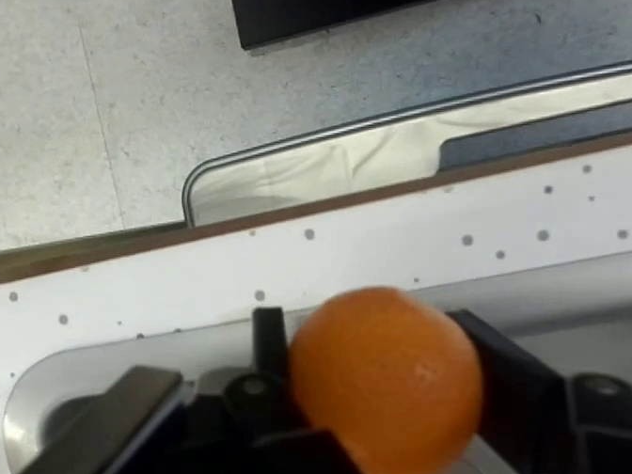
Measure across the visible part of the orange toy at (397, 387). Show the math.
True span ≈ 4.1 cm
Opposite edges: (319, 308), (462, 452)
Span in the image = √((462 − 319)² + (452 − 308)²) = 203 px
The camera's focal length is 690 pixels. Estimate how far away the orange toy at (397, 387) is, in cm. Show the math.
Depth = focal length × true span ÷ span in the image = 690 × 4.1 ÷ 203 = 13.9 cm
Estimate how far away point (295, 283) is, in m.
0.192
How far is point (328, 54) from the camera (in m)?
0.745
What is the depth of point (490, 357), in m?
0.143
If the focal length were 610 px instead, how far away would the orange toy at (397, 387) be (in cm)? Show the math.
Depth = focal length × true span ÷ span in the image = 610 × 4.1 ÷ 203 = 12.3 cm
